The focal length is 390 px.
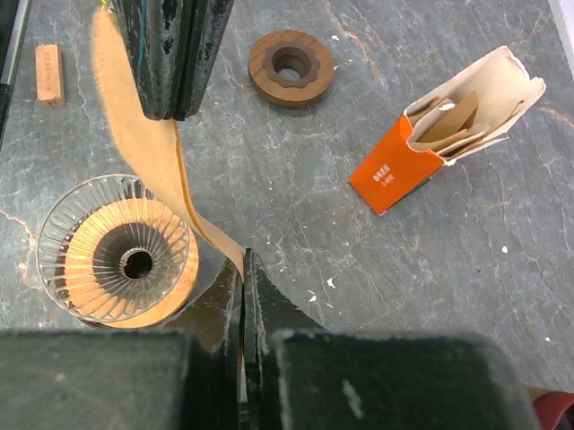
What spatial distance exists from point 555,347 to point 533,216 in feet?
0.467

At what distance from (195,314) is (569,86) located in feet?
2.072

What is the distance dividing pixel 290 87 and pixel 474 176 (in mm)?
239

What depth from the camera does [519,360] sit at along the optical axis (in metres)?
0.414

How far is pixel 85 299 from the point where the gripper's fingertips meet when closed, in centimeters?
17.9

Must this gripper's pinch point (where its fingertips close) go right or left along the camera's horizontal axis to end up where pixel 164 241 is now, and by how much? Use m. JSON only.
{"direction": "left", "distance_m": 0.078}

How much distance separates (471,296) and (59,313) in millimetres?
416

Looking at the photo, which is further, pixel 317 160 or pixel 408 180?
pixel 317 160

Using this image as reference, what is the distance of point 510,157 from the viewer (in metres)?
0.493

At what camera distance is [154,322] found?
0.271 metres

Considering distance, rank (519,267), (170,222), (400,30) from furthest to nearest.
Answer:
(400,30)
(519,267)
(170,222)

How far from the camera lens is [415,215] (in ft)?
1.461

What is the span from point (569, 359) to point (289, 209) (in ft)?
1.065

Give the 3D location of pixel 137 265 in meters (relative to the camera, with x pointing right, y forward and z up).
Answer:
(-0.120, 0.300, -0.041)

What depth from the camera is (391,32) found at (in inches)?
20.63

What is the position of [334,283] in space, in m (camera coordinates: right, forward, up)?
(0.048, 0.404, -0.070)

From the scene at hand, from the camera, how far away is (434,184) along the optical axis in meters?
0.462

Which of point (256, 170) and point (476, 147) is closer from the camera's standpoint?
point (476, 147)

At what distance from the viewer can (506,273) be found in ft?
1.451

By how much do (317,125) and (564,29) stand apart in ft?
1.312

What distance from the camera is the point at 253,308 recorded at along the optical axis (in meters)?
0.089

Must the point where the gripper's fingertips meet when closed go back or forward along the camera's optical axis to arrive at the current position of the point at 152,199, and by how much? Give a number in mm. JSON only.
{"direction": "forward", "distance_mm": 153}

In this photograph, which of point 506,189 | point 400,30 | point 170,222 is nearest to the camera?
point 170,222

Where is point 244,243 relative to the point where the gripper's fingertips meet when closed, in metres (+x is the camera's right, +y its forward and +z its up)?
(-0.028, 0.252, -0.012)

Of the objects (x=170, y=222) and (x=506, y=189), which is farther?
(x=506, y=189)

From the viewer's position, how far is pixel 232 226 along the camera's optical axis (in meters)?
0.403

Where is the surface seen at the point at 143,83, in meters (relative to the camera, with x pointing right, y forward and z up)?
(-0.034, 0.088, 0.031)
